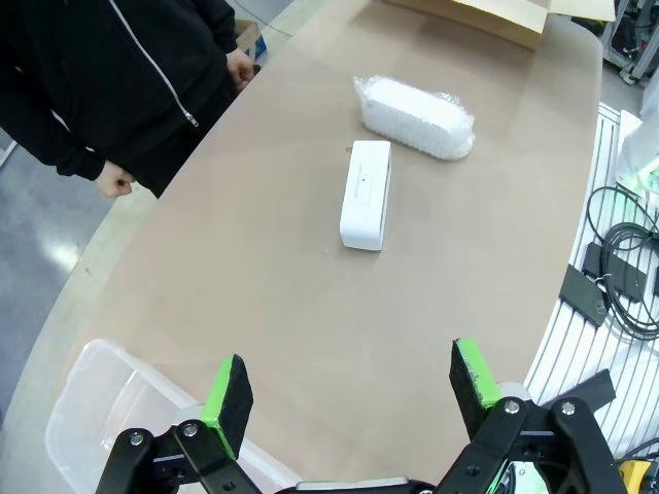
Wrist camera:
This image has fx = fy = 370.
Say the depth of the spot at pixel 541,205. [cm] Roughly 47.7 centimeters from the viewpoint.
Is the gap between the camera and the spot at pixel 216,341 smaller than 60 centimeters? Yes.
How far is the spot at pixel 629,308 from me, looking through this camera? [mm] The depth is 533 millimeters.
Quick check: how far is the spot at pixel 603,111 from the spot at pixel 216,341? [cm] It comes to 95.9 centimeters.
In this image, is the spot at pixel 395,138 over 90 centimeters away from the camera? No.
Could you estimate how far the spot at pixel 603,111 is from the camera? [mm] Its depth is about 682 millimeters.
